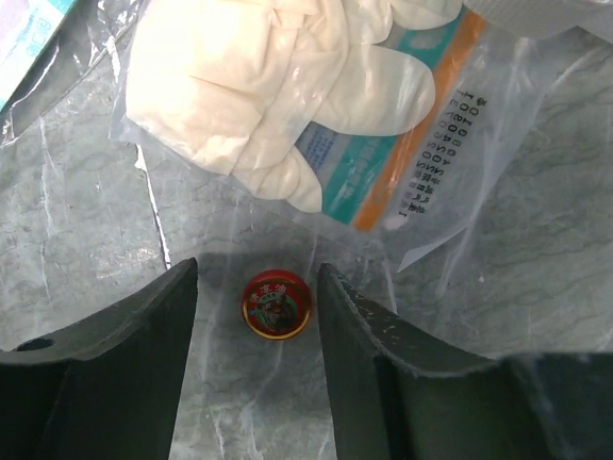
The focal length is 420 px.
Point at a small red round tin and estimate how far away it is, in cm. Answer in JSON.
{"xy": [277, 306], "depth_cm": 15.2}
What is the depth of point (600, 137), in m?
0.135
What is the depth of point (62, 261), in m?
0.160
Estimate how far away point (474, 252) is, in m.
0.147
